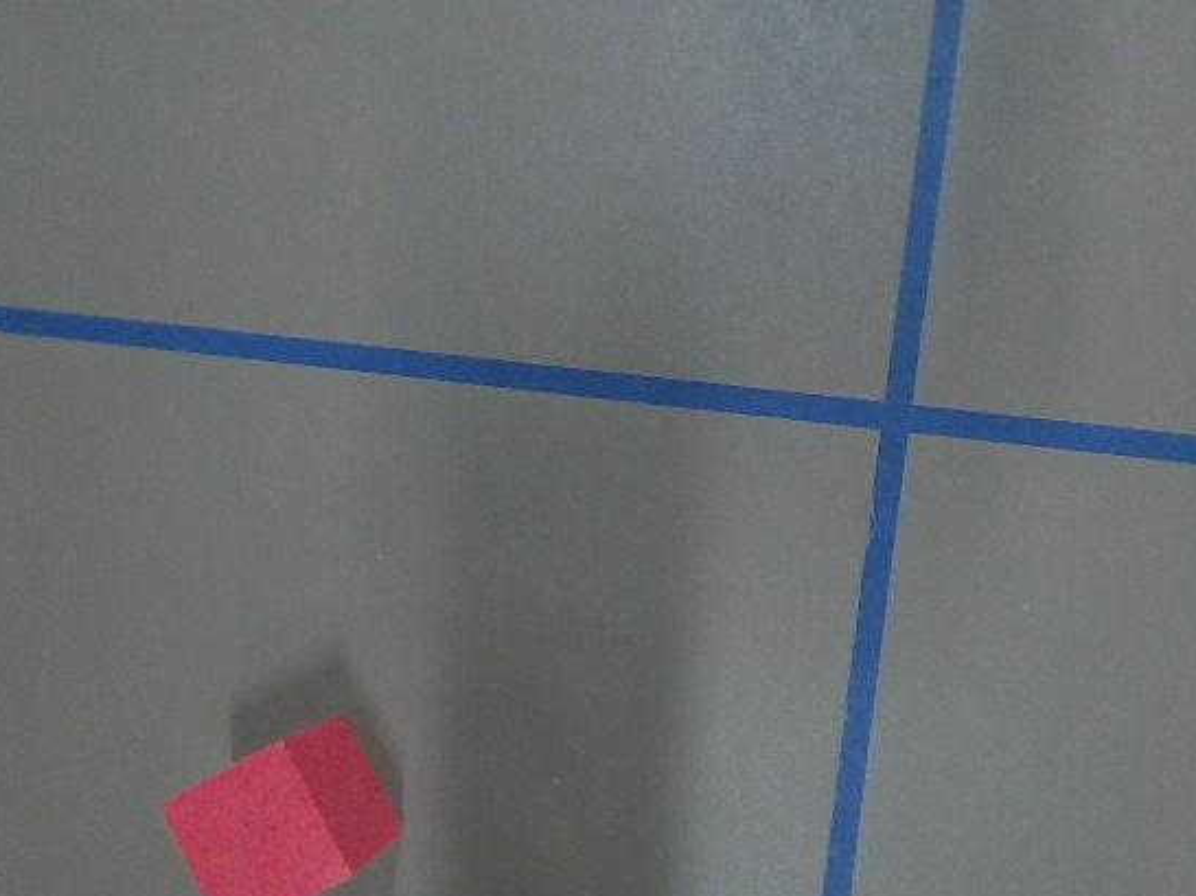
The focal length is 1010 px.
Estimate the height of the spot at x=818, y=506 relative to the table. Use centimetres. 0.0 cm
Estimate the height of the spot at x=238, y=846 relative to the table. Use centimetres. 5.1 cm
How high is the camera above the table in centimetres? 37.0 cm
